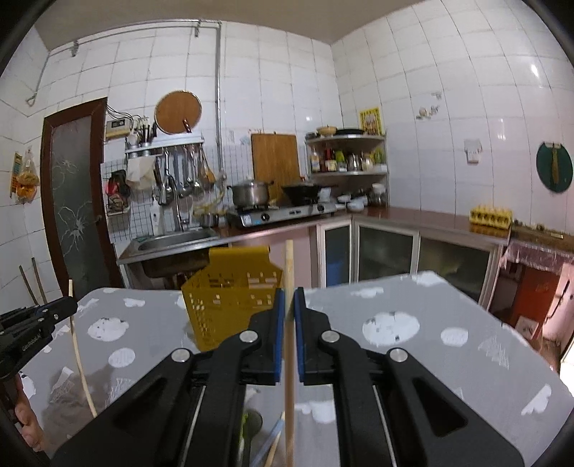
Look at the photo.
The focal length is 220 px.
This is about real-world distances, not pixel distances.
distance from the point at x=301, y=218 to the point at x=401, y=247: 0.681 m
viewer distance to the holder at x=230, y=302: 0.299 m
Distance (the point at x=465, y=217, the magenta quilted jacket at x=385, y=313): Not in view
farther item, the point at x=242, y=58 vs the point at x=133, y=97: The point at x=242, y=58
